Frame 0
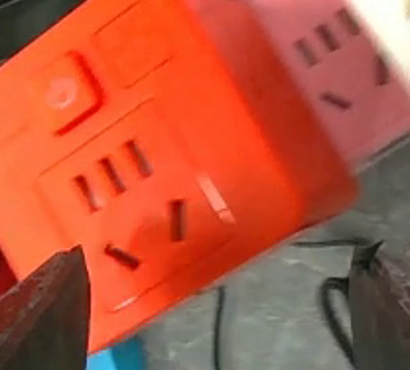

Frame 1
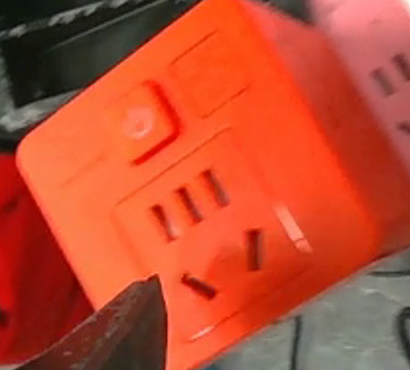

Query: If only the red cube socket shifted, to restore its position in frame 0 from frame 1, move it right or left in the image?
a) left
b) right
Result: a) left
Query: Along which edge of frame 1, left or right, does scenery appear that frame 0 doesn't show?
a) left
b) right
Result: a) left
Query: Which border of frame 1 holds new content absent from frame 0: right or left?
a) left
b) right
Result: a) left
